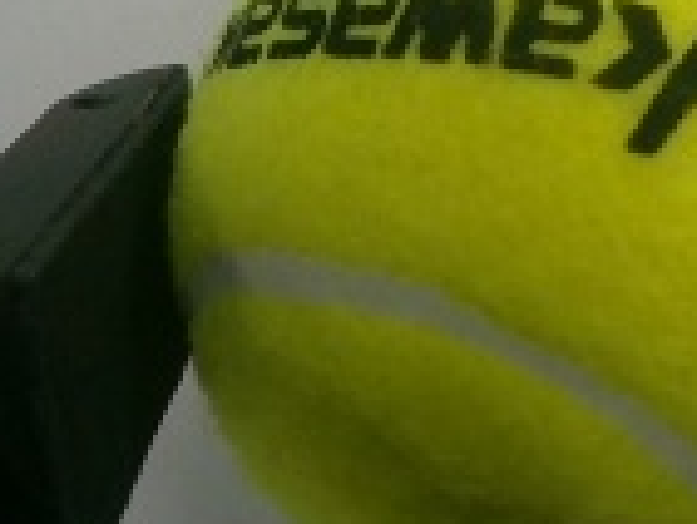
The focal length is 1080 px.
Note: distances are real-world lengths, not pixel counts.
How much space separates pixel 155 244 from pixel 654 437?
0.044 meters

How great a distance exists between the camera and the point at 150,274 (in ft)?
0.295

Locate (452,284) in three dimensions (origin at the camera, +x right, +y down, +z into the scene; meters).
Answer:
(0.007, 0.001, 0.068)

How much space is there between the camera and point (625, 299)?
2.55 inches

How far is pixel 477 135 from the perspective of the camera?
6.8 cm

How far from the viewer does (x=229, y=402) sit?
8.4 centimetres

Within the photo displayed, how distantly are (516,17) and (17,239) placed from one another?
0.036m

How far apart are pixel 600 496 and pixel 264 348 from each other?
2.5cm

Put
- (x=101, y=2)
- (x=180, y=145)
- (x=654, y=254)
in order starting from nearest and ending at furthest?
(x=654, y=254), (x=180, y=145), (x=101, y=2)

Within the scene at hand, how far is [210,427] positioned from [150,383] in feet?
0.127

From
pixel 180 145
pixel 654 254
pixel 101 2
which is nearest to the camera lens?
pixel 654 254

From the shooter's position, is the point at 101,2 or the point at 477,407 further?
the point at 101,2

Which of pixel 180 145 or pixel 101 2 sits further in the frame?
pixel 101 2

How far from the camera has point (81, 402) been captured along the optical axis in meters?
0.079

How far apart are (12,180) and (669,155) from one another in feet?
0.160

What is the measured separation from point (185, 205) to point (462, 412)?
0.029m

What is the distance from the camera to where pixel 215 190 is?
8.1 cm

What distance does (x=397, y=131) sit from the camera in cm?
7.0

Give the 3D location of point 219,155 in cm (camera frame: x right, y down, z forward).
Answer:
(-0.9, -0.8, 8.1)

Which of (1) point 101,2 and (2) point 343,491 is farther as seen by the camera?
(1) point 101,2

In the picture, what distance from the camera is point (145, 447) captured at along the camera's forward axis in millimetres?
91

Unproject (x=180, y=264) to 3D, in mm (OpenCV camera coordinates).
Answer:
(-13, 0, 88)

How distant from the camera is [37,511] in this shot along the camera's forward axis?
0.258ft
